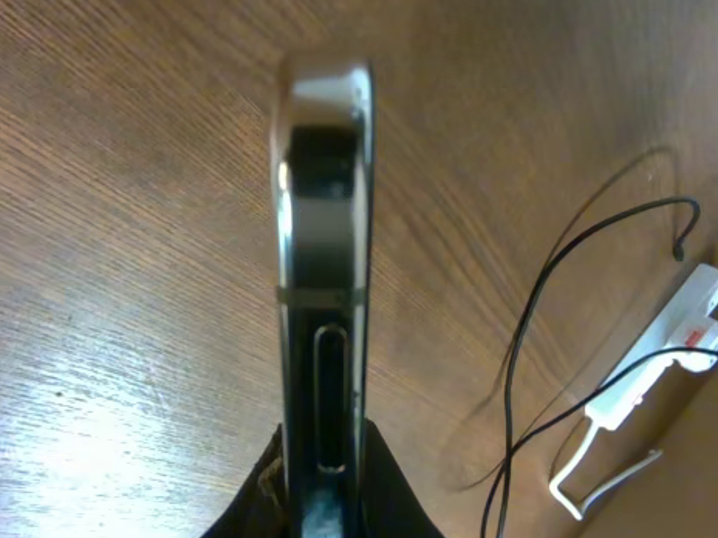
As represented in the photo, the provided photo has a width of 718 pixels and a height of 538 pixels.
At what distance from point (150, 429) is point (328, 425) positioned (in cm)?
19.5

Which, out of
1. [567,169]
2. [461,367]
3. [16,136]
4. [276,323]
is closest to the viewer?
[16,136]

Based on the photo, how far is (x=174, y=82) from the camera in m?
0.168

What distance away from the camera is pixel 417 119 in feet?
0.781

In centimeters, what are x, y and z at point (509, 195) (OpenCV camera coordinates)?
(9.0, -4.4, 30.5)

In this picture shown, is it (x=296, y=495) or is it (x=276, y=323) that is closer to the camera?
(x=296, y=495)

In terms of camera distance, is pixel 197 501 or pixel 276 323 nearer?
pixel 276 323

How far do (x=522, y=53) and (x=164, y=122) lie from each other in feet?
0.607

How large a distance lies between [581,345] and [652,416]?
1.303 feet

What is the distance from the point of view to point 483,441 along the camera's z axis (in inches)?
17.31

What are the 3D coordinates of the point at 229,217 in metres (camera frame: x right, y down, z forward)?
(-0.053, -0.021, 0.203)

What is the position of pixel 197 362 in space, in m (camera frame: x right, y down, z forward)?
(-0.074, 0.042, 0.225)

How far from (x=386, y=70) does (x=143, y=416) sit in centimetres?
18.6

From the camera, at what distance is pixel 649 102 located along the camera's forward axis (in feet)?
1.156

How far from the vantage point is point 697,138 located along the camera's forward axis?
419 mm

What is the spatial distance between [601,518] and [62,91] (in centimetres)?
97.3

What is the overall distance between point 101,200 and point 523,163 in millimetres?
229

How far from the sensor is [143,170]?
0.175 metres

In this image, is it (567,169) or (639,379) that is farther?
(639,379)

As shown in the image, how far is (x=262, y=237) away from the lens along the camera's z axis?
216mm

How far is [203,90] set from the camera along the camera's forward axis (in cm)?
17.5

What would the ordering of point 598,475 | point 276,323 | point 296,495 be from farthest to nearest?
point 598,475 > point 276,323 > point 296,495

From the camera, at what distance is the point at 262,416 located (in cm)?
26.5
